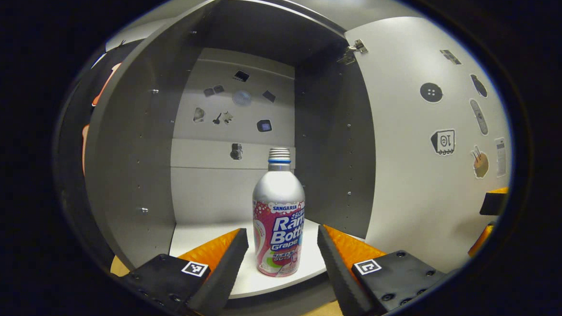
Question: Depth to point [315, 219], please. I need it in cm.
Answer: 37.2 centimetres.

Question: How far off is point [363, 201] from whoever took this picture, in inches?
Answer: Approximately 10.2 inches.

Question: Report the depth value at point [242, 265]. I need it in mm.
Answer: 176 millimetres or so.

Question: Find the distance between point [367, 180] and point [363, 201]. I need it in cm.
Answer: 4.7 centimetres

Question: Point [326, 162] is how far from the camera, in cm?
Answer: 35.8 centimetres or so.

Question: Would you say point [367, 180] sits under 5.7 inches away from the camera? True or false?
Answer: False

